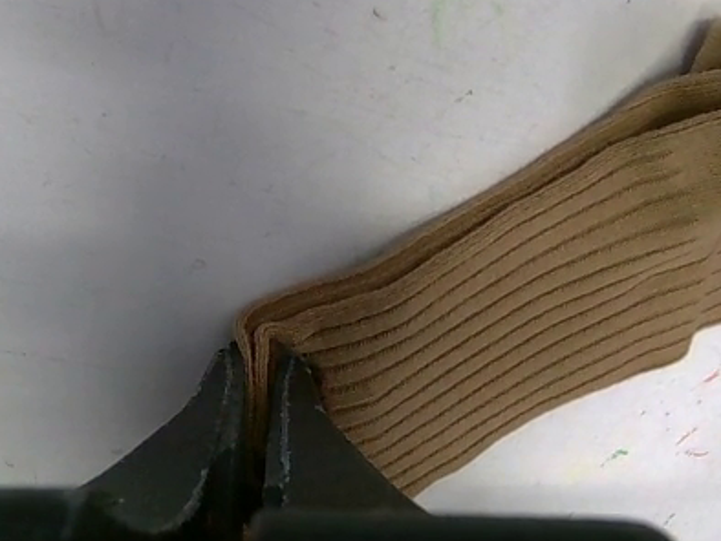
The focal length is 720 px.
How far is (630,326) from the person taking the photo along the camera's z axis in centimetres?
19.2

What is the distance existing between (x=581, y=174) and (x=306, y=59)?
0.071 m

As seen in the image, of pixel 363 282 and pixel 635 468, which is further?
pixel 635 468

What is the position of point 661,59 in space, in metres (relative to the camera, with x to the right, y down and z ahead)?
(0.064, -0.045, 0.159)

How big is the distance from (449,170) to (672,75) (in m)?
0.056

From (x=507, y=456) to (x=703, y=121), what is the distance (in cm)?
10.7

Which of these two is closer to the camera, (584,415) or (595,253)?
(595,253)

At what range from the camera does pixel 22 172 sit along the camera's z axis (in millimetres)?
112

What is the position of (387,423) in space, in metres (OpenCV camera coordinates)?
(0.006, 0.037, 0.172)

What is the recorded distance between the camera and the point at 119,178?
4.70 inches

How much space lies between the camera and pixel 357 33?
0.411ft

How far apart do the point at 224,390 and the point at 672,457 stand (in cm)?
20.3

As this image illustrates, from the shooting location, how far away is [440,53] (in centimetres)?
13.5

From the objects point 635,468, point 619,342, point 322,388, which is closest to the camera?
point 322,388

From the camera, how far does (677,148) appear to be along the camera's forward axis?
0.540 ft

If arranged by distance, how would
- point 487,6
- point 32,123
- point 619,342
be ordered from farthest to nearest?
point 619,342, point 487,6, point 32,123

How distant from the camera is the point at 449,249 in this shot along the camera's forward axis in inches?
6.21

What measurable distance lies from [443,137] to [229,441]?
0.256 ft

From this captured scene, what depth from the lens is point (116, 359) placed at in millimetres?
138

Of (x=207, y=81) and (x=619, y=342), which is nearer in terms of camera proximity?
(x=207, y=81)

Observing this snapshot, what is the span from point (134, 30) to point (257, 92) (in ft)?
0.076

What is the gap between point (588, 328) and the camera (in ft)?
0.609

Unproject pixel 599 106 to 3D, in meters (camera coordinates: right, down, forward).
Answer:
(0.051, -0.035, 0.159)
